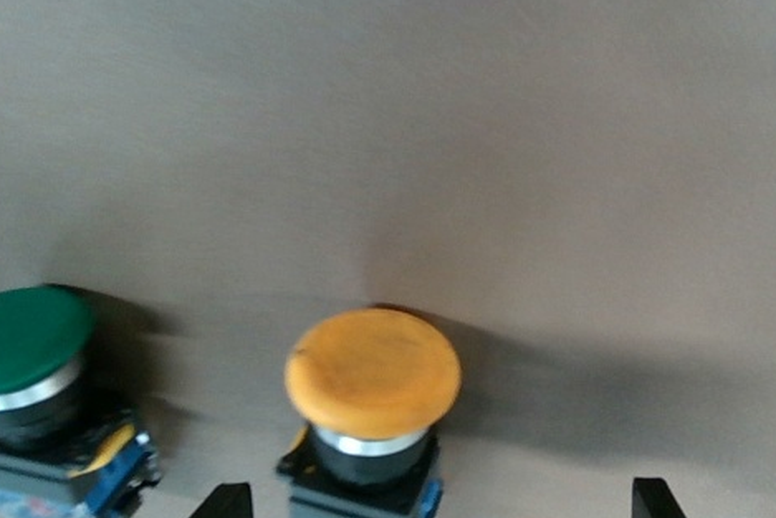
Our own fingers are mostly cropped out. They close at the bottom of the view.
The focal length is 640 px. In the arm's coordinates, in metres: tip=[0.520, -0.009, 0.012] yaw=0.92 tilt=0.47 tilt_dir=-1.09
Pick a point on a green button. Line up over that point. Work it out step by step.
Green button: at (22, 384)
Spot straight below the gripper: (462, 443)
Error right in the image: about -0.107 m
Error up in the image: about 0.028 m
Image right, in the arm's axes = (cos(yaw), sin(yaw)) = (cos(0.92), sin(0.92)) = (0.606, 0.796)
Image up, in the arm's axes = (-sin(yaw), cos(yaw)) = (-0.796, 0.606)
Move = error right * image right + error up * image up = -0.107 * (0.606, 0.796) + 0.028 * (-0.796, 0.606) = (-0.087, -0.068) m
New position = tip + move = (0.520, -0.009) + (-0.087, -0.068) = (0.433, -0.077) m
Length of the move = sqrt((-0.087)^2 + (-0.068)^2) = 0.110 m
Lined up to begin with (within 0.02 m)? 0.110 >= 0.02, so no
